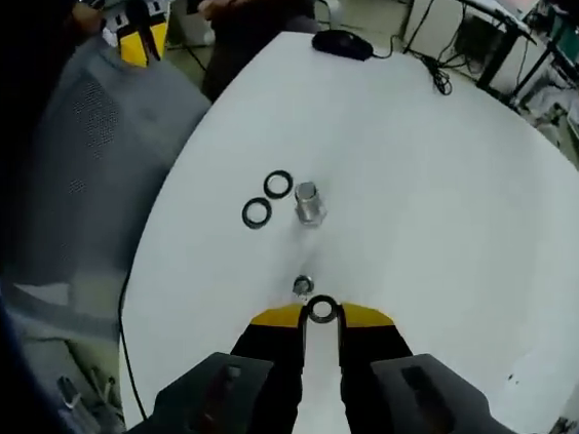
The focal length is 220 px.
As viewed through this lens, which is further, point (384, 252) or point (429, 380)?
point (384, 252)

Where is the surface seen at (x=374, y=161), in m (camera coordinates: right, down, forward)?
(0.098, -0.065, 0.235)

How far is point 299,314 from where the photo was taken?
0.308 feet

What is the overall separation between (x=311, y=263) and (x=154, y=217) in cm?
22.4

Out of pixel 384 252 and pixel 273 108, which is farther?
pixel 273 108

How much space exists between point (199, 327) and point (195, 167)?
204 millimetres

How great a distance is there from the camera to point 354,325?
3.23 inches

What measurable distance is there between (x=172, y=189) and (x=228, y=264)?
0.445 feet

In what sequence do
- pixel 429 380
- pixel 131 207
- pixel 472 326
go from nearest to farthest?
1. pixel 429 380
2. pixel 472 326
3. pixel 131 207

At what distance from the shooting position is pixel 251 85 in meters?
0.300

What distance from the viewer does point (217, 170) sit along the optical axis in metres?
0.265

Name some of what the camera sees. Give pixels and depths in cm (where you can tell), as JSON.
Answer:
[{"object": "larger bolt", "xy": [309, 203], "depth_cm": 17.2}, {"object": "washer", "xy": [321, 310]}, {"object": "threaded stud", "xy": [302, 286], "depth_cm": 20.7}]

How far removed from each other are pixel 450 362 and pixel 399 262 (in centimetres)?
15.2

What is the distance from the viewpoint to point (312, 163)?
0.807 ft

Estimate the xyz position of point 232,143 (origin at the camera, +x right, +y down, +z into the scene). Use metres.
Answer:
(-0.078, -0.097, 0.272)

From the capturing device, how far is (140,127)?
0.766 feet

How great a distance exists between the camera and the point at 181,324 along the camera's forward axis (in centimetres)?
22.2

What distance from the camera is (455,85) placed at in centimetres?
25.0
